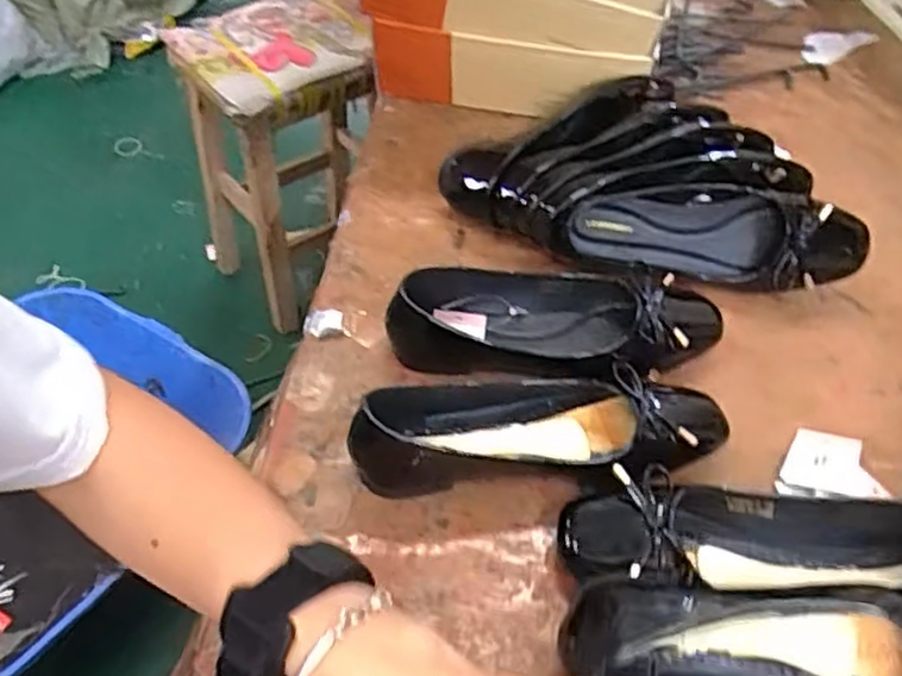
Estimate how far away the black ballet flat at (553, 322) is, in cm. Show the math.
Opposite edges: (385, 318), (722, 329)
Real span ≈ 25.1 cm
Span in pixels = sqrt((722 - 385)^2 + (329 - 318)^2) = 337 px
Focal length ≈ 770 px
Depth = focal length * real span / span in pixels = 770 * 25.1 / 337 = 57.4 cm
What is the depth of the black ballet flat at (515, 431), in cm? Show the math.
Opposite edges: (346, 446), (721, 407)
Real span ≈ 24.6 cm
Span in pixels = sqrt((721 - 346)^2 + (446 - 407)^2) = 377 px
Depth = focal length * real span / span in pixels = 770 * 24.6 / 377 = 50.2 cm
